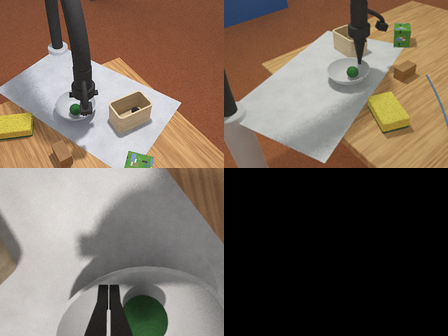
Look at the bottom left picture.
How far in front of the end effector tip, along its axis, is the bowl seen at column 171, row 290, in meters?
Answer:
0.025 m
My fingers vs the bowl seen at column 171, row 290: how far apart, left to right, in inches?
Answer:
2.2 in right
